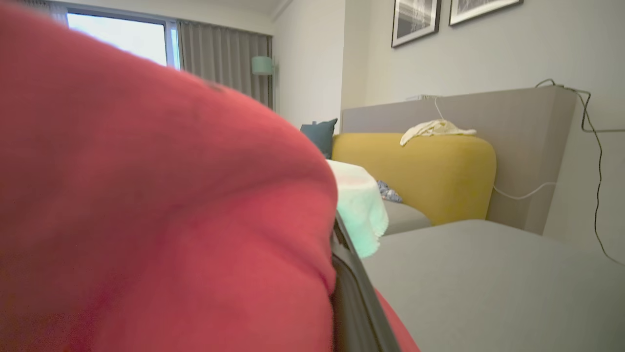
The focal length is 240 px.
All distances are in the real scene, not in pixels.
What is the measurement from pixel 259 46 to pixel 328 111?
1801 mm

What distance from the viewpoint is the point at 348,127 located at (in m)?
1.941

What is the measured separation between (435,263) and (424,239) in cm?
14.4

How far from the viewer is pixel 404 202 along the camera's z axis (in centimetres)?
115.7

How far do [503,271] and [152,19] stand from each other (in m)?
3.938

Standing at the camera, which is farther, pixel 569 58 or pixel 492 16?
pixel 492 16

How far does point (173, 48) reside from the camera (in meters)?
3.033

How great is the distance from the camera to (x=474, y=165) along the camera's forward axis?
97.7 centimetres

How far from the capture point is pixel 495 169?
1028mm

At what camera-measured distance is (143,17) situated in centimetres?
281.6

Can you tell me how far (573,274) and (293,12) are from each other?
3.258 m

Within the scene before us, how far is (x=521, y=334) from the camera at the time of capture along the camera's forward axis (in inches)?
14.02

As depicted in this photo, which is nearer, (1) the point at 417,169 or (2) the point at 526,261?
(2) the point at 526,261

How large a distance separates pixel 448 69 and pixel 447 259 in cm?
142.3

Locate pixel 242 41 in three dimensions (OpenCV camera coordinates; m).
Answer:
(-0.945, -1.834, 3.272)

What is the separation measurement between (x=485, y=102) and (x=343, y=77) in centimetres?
128.1

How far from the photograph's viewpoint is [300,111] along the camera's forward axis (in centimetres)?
286.5

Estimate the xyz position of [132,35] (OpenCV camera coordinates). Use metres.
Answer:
(-2.179, -1.705, 2.843)

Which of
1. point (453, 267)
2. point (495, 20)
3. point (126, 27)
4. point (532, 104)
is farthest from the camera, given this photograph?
point (126, 27)

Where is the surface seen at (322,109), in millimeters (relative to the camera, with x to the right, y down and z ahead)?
(102, -666, 2442)

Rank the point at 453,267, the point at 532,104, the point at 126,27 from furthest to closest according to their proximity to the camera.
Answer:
the point at 126,27 → the point at 532,104 → the point at 453,267

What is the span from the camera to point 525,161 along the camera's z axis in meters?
0.958

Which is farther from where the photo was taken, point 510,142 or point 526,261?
point 510,142
